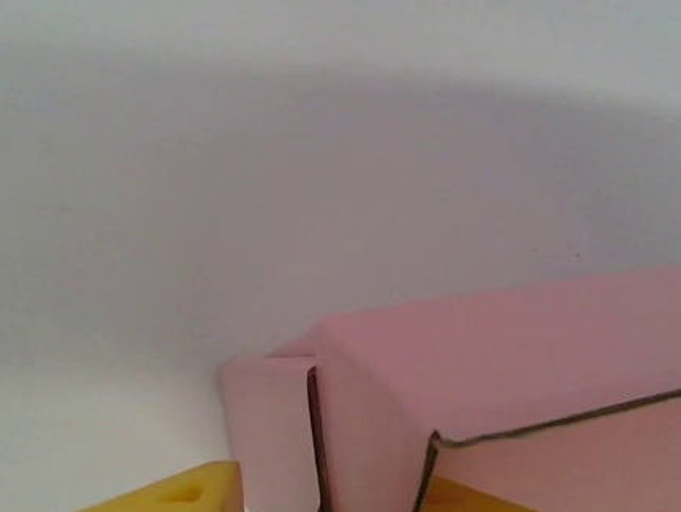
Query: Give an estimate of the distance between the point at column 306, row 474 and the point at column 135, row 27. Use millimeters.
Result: 160 millimeters
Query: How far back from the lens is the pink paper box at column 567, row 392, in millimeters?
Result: 74 millimeters
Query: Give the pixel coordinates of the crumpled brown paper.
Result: No crumpled brown paper in view
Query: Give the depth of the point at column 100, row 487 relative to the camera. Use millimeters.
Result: 169 millimeters
